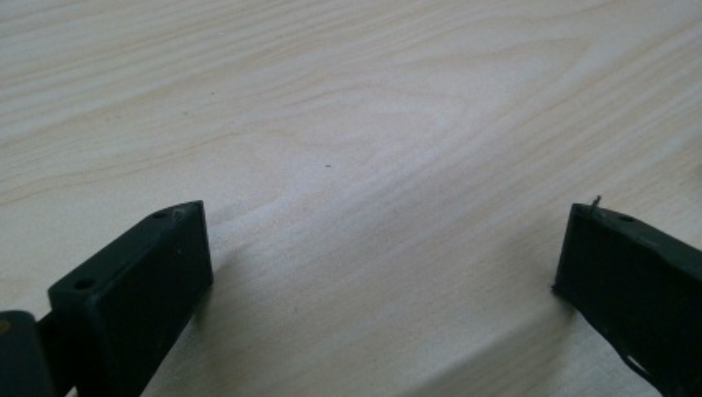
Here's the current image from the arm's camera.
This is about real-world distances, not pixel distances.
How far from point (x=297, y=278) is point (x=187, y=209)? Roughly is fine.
Approx. 4 cm
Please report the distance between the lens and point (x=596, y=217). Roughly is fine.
Approx. 7 cm
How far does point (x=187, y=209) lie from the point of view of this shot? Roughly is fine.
Approx. 8 cm
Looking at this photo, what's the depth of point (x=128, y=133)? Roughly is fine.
Approx. 12 cm
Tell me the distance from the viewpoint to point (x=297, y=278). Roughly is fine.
Approx. 10 cm
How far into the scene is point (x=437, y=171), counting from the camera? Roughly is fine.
Approx. 11 cm
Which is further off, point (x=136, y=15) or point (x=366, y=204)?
Point (x=136, y=15)
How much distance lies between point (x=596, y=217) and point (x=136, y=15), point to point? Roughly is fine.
Approx. 18 cm
